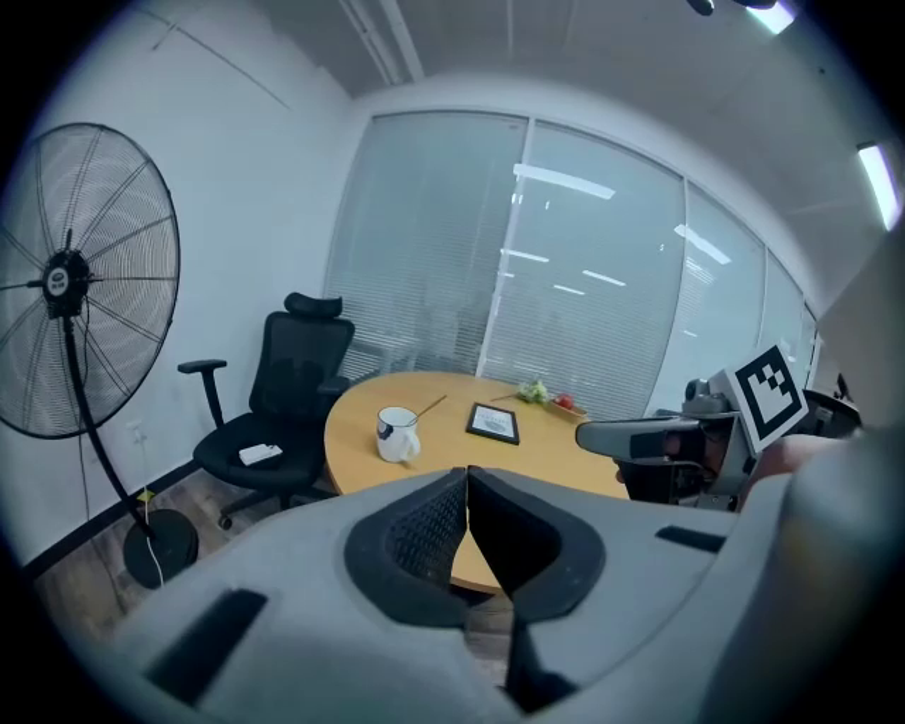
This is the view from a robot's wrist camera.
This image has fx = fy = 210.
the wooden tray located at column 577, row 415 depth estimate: 755 mm
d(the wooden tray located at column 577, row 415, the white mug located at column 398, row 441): 694 mm
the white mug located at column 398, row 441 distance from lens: 371 mm
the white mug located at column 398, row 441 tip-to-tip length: 106 mm
